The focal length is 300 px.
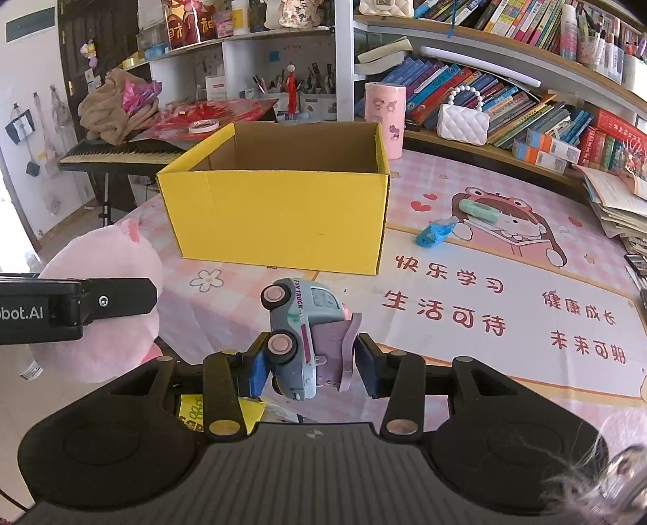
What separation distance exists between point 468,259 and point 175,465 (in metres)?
0.387

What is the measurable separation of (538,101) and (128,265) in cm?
85.7

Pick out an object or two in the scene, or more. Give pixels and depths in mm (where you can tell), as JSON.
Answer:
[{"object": "pink mat", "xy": [525, 282], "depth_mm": 314}, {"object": "yellow box", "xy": [279, 218], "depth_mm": 299}, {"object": "pink cup", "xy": [384, 117]}, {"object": "grey-blue toy truck", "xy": [301, 330], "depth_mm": 121}, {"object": "keyboard", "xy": [121, 155], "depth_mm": 749}, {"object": "green tube", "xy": [478, 212], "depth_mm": 420}]

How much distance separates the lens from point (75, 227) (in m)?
1.892

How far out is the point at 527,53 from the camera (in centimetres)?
43.5

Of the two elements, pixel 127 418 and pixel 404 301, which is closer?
pixel 127 418

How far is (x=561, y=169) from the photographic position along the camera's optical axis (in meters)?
0.530

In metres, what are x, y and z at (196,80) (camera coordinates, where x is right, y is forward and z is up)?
(-0.521, 1.100, 0.846)

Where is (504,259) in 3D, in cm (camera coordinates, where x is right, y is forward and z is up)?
(26.2, 35.0, 1.2)

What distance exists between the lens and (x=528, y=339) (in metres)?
0.251

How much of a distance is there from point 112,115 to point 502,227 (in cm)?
127.4

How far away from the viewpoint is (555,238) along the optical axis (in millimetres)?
392

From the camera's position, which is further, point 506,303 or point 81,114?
point 81,114

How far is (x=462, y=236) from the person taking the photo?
0.390 meters

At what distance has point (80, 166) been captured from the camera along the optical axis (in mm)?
827

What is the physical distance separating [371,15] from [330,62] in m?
0.361

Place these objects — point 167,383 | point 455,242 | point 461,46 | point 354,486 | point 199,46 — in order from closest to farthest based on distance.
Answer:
1. point 354,486
2. point 167,383
3. point 455,242
4. point 461,46
5. point 199,46

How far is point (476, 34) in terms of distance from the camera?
441 millimetres
